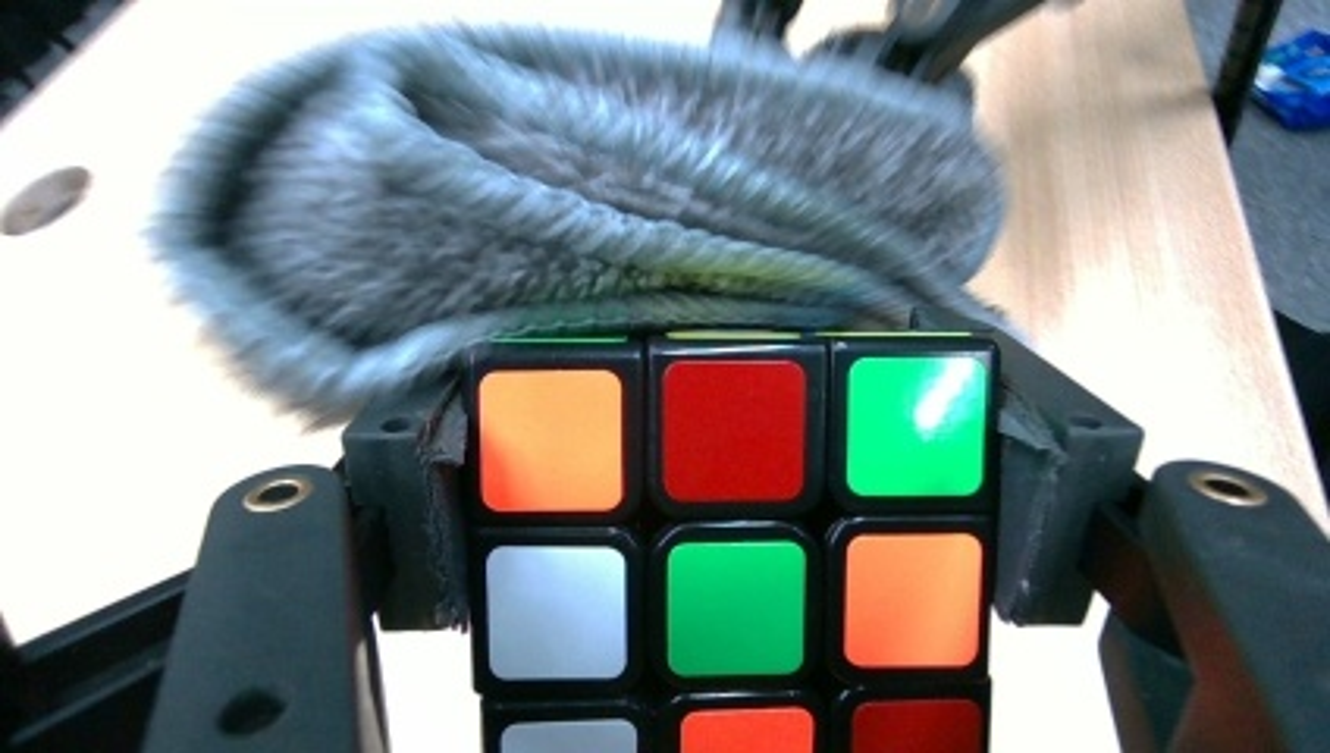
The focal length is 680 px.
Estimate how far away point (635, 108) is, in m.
0.100
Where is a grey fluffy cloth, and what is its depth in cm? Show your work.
Position in the image: (581, 202)
Edge pixels: (157, 259), (971, 128)
Apparent size = sqrt((971 - 157)^2 + (259 - 128)^2) = 824 px
Physical size: about 11.9 cm
Depth = focal length * physical size / apparent size = 680 * 11.9 / 824 = 9.8 cm
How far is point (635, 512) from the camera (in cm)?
8.3
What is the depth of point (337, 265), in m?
0.094
